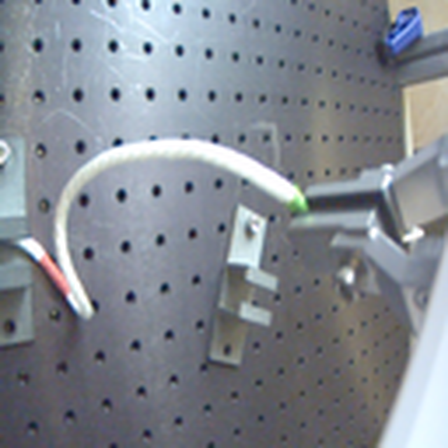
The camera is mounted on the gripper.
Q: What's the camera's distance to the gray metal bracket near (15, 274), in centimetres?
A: About 17.9 centimeters
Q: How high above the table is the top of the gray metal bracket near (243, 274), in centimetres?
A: About 2.9 centimeters
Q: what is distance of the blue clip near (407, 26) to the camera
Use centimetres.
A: About 39.7 centimeters
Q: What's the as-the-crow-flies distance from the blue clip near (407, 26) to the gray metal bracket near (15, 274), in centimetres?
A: About 45.5 centimeters
